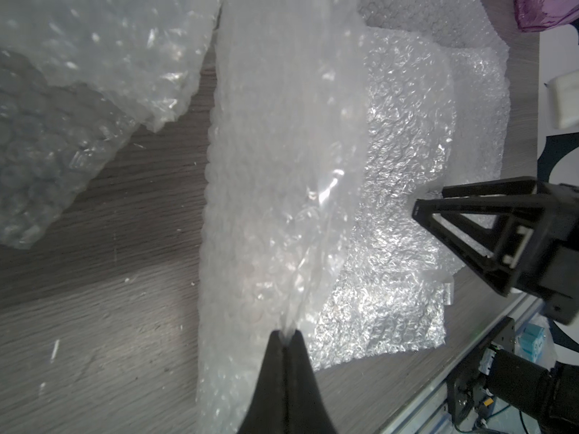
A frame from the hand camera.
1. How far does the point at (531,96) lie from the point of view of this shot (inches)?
17.2 in
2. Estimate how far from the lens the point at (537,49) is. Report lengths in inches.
17.4 in
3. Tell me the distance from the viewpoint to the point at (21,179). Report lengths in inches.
3.9 in
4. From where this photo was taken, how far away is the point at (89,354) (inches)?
4.9 in
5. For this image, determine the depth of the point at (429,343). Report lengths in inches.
11.9 in
